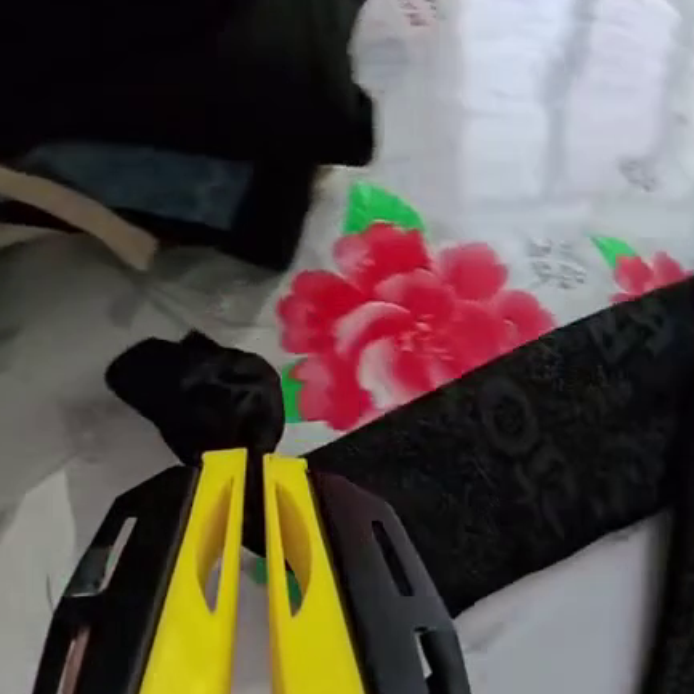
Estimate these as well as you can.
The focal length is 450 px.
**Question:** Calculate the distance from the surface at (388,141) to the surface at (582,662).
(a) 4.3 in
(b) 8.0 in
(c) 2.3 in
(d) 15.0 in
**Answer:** (d)

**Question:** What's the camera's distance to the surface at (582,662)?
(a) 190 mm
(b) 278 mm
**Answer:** (a)

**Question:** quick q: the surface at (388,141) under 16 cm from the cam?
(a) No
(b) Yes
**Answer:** (a)

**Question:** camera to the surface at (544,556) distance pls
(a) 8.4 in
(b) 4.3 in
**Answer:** (a)

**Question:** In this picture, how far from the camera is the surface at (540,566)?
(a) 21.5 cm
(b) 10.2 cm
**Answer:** (a)

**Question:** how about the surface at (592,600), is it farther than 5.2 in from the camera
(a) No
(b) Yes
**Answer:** (b)

